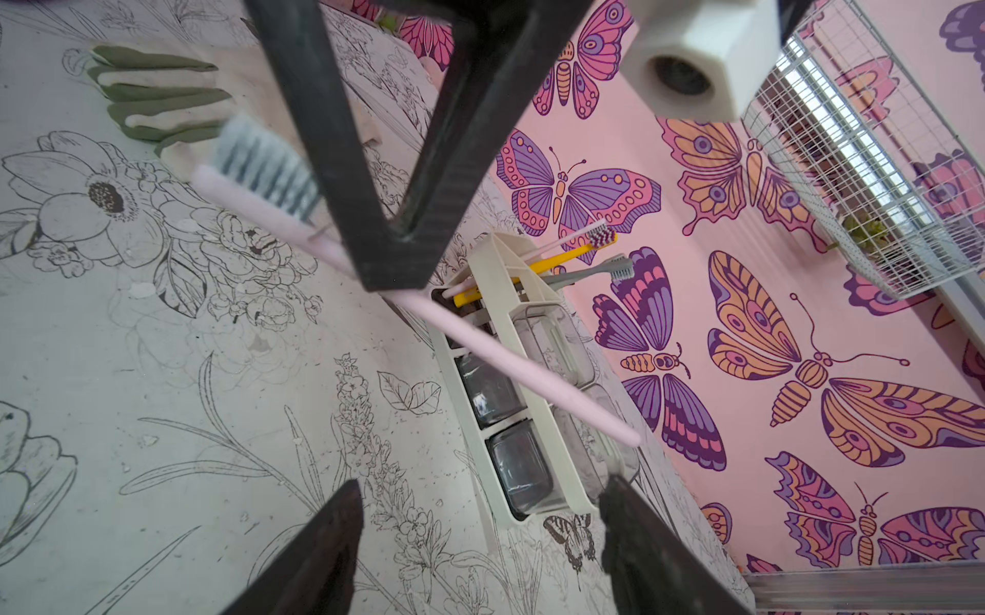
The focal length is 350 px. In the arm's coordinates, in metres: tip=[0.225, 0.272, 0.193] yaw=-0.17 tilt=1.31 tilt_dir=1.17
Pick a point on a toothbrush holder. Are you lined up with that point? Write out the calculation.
Toothbrush holder: at (501, 278)
Going straight down, the gripper lands at: (281, 577)
Offset right in the image: about 0.073 m
Offset up in the image: about 0.189 m
Image right, in the arm's axes = (cos(yaw), sin(yaw)) = (cos(-0.17), sin(-0.17)) = (0.986, -0.169)
Image up, in the arm's axes = (-sin(yaw), cos(yaw)) = (0.169, 0.986)
Move = offset right * image right + offset up * image up = 0.073 * (0.986, -0.169) + 0.189 * (0.169, 0.986) = (0.104, 0.174) m
New position = tip + move = (0.225, 0.272) + (0.104, 0.174) = (0.329, 0.446) m
Distance to move = sqrt(0.104^2 + 0.174^2) = 0.203 m
Lined up (within 0.02 m)? 0.203 >= 0.02, so no
